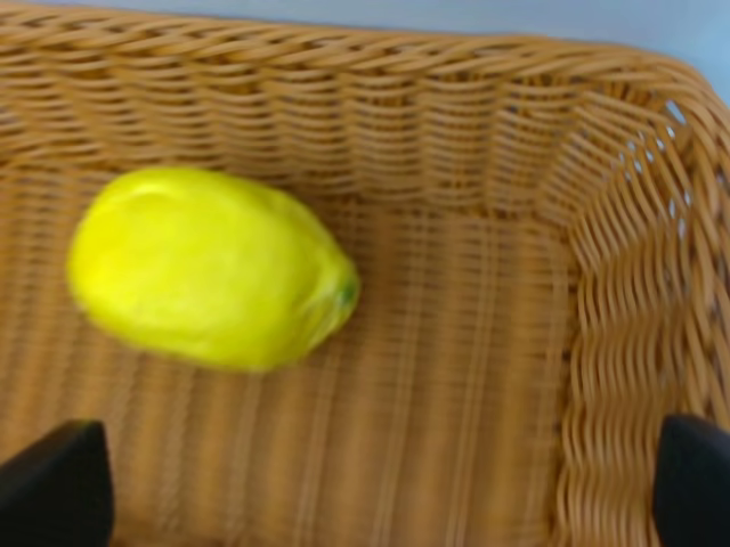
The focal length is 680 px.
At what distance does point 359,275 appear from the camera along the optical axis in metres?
0.244

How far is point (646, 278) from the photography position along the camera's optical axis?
20.1 cm

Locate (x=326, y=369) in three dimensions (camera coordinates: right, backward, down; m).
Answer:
(-0.013, -0.240, 0.032)

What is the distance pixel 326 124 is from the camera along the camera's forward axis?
22.1cm

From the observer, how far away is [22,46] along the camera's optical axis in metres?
0.215

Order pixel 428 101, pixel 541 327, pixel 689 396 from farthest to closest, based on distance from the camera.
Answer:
pixel 541 327
pixel 428 101
pixel 689 396

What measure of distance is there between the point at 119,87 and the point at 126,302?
7.6 cm

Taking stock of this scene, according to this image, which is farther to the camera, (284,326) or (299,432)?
(299,432)

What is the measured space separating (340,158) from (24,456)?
0.153 meters

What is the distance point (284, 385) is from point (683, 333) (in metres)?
0.128

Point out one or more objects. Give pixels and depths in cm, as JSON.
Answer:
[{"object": "lemon", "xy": [211, 268], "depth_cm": 19.3}]

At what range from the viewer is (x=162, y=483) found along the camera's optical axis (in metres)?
0.238

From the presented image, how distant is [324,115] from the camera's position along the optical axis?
21.8cm

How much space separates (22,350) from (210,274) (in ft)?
0.345

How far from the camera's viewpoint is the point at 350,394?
0.237 m

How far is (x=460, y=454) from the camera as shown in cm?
22.9

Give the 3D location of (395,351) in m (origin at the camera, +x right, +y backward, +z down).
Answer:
(0.011, -0.238, 0.026)

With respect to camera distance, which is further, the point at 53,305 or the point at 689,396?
the point at 53,305
